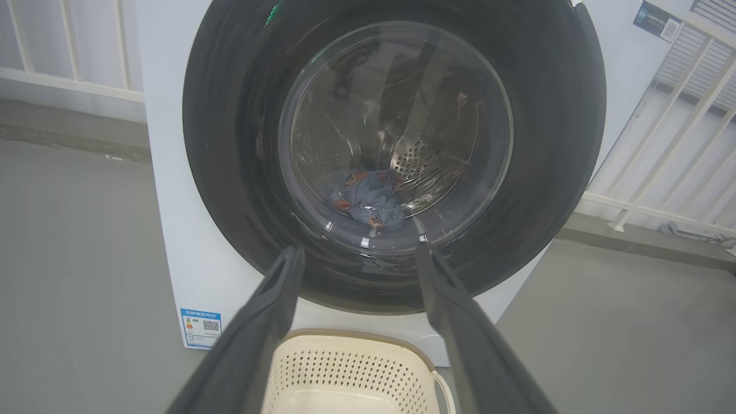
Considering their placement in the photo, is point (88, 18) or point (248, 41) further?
point (88, 18)

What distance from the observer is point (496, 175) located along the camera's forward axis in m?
0.365

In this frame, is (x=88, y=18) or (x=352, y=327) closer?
(x=352, y=327)

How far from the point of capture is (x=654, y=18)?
28.8cm

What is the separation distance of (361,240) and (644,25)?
0.424m

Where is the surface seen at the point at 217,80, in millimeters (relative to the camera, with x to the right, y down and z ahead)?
(-144, -114, 265)

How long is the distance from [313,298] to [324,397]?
23.5cm

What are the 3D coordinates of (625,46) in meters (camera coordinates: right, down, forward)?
(0.290, -0.173, 0.300)

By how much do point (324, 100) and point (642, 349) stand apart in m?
1.067

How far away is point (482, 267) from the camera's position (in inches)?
15.24

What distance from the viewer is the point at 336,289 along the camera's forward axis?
0.388 metres

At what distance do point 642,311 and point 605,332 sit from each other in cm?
26.5

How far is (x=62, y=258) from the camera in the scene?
60.8 cm

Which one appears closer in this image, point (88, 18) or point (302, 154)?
point (302, 154)

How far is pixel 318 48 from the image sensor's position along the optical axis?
28.5 cm

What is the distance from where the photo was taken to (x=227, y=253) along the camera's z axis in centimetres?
40.4

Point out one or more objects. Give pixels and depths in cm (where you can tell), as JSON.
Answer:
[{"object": "door", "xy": [552, 144], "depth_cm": 31.6}, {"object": "basket", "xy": [345, 338], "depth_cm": 46.6}, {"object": "clothes", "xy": [371, 199]}]

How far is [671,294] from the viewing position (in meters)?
1.028
